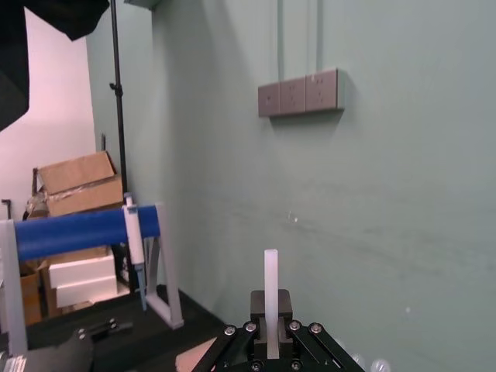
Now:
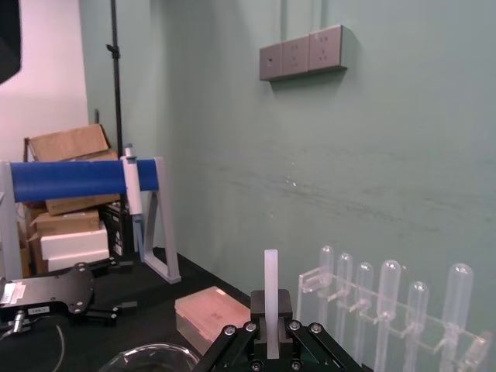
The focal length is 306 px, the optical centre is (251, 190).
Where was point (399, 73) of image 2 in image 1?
[395, 117]
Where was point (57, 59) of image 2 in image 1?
[65, 87]
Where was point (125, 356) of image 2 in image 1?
out of view
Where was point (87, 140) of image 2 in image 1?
[93, 168]
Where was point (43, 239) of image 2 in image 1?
[51, 267]
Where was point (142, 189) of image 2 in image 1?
[143, 237]
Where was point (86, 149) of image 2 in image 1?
[93, 176]
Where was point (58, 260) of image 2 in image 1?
[66, 287]
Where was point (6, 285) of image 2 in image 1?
[7, 361]
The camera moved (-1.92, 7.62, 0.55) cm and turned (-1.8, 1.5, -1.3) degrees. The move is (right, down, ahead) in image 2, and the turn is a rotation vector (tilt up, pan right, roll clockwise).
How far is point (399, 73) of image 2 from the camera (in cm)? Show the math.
Match in image 1: (395, 117)
Lens distortion: small
With the camera's turn undone = (395, 117) rotated by (1.8, -1.5, 1.3) degrees = (388, 111)
Disparity in y = 111 - 73 = 38 px
Pixels from centre = 111 - 190 = -79 px
Depth = (focal length · move down - pixels from centre · move ahead) / disparity = (306 · 7.62 - (-79) · 0.55) / 38 = (2331.72 - (-43.45)) / 38 = 2375.17 / 38 = 62.5 cm
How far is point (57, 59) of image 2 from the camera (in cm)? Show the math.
Match in image 1: (65, 87)
Lens distortion: small
With the camera's turn undone = (65, 87) rotated by (1.8, -1.5, 1.3) degrees = (54, 70)
Disparity in y = 70 - 59 = 11 px
Pixels from centre = 70 - 190 = -120 px
Depth = (focal length · move down - pixels from centre · move ahead) / disparity = (306 · 7.62 - (-120) · 0.55) / 11 = (2331.72 - (-66)) / 11 = 2397.72 / 11 = 218.0 cm
